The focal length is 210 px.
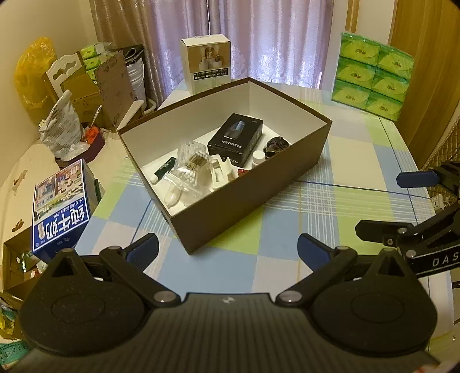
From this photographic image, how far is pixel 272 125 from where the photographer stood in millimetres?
521

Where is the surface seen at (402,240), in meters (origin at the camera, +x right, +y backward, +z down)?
(0.126, -0.114, 0.041)

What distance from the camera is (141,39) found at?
121.8 centimetres

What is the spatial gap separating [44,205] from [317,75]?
1.69 metres

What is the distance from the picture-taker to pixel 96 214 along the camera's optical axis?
0.39 m

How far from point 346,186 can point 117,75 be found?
128.2 centimetres

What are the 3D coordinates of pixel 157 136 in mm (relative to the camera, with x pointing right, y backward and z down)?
(-155, -441, -104)

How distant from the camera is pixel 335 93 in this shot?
24.47 inches

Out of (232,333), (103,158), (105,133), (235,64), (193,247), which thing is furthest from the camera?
(235,64)

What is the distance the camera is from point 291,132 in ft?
1.57

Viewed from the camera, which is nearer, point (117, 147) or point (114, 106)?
point (117, 147)

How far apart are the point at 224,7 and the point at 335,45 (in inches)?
30.25

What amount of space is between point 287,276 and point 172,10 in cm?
163.6

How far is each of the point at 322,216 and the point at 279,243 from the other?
4.05 inches

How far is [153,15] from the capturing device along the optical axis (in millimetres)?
1097

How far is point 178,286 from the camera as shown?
0.30m

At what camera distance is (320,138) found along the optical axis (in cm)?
38.2

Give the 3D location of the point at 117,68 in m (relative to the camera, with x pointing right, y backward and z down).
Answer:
(-0.660, -1.023, -0.695)

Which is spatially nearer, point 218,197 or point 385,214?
point 218,197

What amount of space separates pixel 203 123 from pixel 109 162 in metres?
0.62

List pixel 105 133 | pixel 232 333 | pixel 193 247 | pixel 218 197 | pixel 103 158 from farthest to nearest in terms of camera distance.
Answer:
pixel 105 133
pixel 103 158
pixel 193 247
pixel 218 197
pixel 232 333

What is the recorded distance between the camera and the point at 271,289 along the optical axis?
297mm
